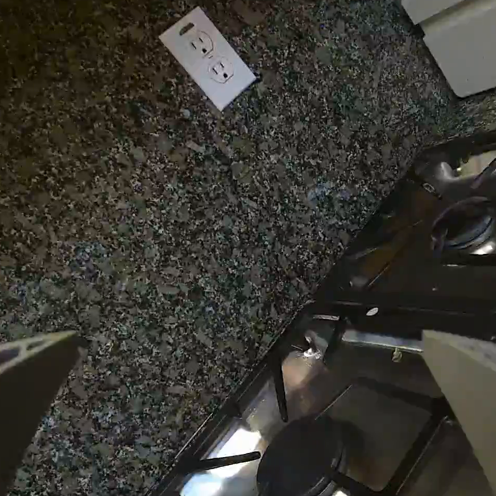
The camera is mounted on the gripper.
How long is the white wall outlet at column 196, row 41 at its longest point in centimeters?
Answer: 11.1 cm
